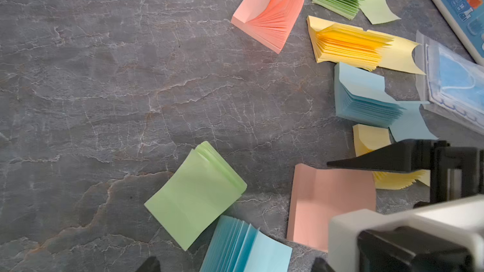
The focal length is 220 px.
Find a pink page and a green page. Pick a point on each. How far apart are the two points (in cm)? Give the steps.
Pink page: pixel (329, 192), depth ~ 24.3 cm
Green page: pixel (206, 185), depth ~ 17.6 cm
Difference in the image plane ~ 13.1 cm
Depth difference = 24.3 - 17.6 = 6.7 cm
Distance = sqrt(difference in the image plane**2 + depth difference**2) = sqrt(13.1**2 + 6.7**2) = 14.7 cm
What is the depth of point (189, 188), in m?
0.18
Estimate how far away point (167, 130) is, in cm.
21.8
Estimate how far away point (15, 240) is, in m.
0.16
